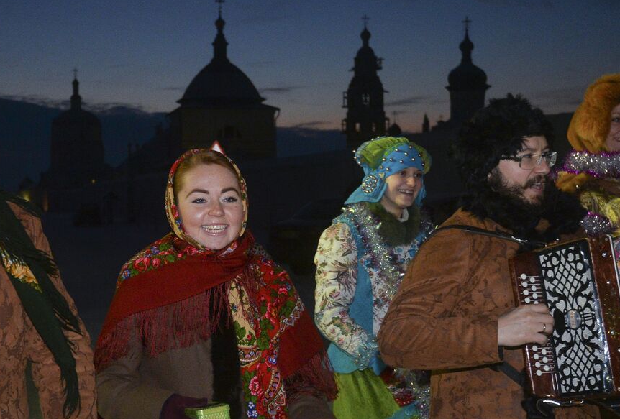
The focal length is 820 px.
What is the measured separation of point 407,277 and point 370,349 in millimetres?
1104

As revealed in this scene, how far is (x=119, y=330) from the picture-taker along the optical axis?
2805mm

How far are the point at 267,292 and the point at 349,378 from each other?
127 cm

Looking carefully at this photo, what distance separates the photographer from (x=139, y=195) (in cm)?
5255

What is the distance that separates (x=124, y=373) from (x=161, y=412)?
0.32 metres

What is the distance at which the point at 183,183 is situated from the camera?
2.91 metres

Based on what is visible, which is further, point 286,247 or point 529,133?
point 286,247

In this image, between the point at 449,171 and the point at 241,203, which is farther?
the point at 449,171

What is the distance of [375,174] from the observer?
462 cm

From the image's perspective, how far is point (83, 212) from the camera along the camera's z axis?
154 ft

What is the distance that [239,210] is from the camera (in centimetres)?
292

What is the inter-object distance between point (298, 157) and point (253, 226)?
3.76 meters

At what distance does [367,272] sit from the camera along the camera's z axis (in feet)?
14.2

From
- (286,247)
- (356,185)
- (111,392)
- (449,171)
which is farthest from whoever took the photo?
(449,171)

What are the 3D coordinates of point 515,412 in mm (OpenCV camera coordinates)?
(700, 695, 2809)

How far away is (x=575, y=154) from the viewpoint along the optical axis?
4.31 m

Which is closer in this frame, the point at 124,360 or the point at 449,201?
the point at 124,360

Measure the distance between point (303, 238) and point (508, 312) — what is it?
546 inches

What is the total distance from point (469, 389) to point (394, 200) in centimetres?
181

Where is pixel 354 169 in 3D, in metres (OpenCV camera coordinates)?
(1.47, -1.29, 26.99)

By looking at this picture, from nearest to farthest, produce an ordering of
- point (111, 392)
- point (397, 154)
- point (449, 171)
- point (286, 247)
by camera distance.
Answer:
point (111, 392) → point (397, 154) → point (286, 247) → point (449, 171)

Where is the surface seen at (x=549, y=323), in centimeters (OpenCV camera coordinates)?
(75, 36, 261)

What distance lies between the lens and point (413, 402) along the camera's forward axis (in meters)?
4.01
